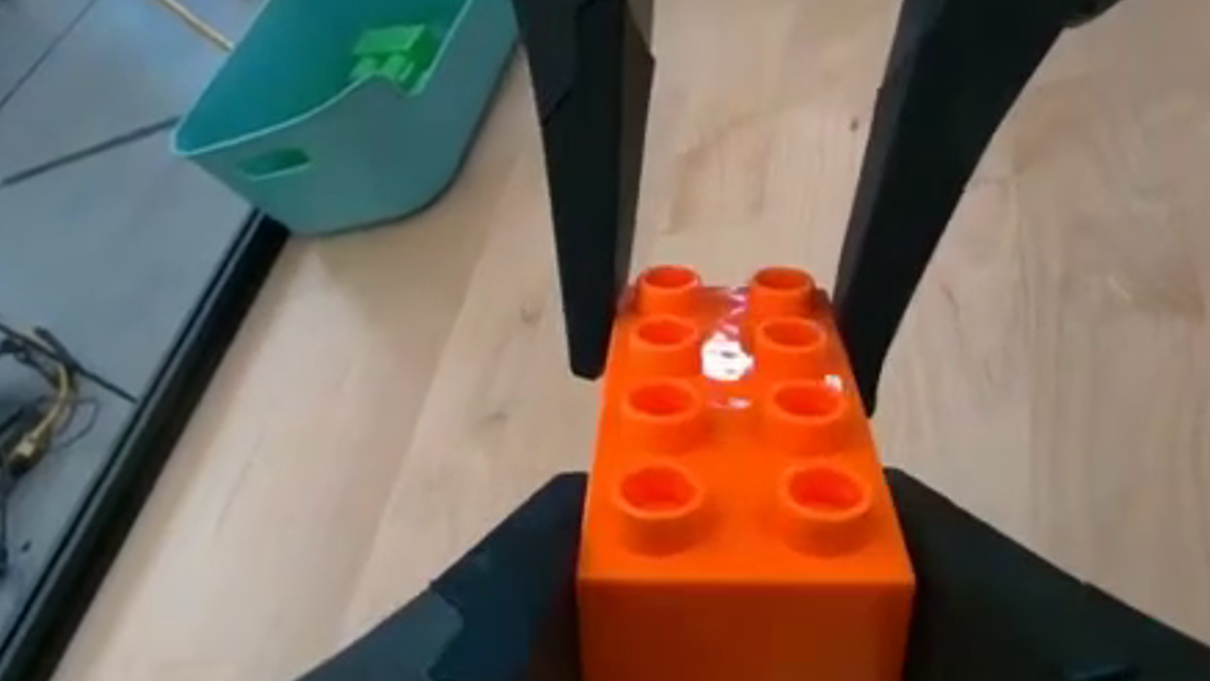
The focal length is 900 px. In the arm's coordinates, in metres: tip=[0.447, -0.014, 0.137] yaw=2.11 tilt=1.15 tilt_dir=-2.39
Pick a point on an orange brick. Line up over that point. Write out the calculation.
Orange brick: at (720, 613)
Spot straight below the gripper: (729, 529)
Gap right in the picture ~ 0.005 m
Gap up in the picture ~ -0.021 m
Picture right, in the arm's axes = (cos(yaw), sin(yaw)) = (cos(2.11), sin(2.11)) = (-0.513, 0.858)
Picture up, in the arm's axes = (-sin(yaw), cos(yaw)) = (-0.858, -0.513)
Move = gap right * picture right + gap up * picture up = 0.005 * (-0.513, 0.858) + (-0.021) * (-0.858, -0.513) = (0.015, 0.015) m
New position = tip + move = (0.447, -0.014) + (0.015, 0.015) = (0.462, 0.001) m
Length of the move = sqrt(0.015**2 + 0.015**2) = 0.021 m
Lined up before the move (within 0.02 m)? 0.021 >= 0.02, so no
